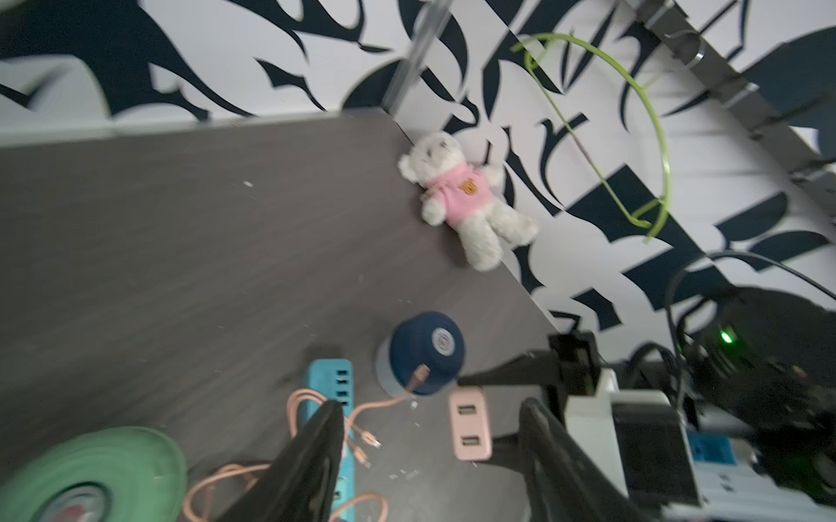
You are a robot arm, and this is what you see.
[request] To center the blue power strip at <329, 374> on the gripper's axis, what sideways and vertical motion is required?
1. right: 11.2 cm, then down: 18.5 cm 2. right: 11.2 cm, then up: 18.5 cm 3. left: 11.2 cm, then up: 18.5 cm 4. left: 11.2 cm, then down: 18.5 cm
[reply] 4
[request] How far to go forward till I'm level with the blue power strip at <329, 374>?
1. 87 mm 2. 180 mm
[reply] 2
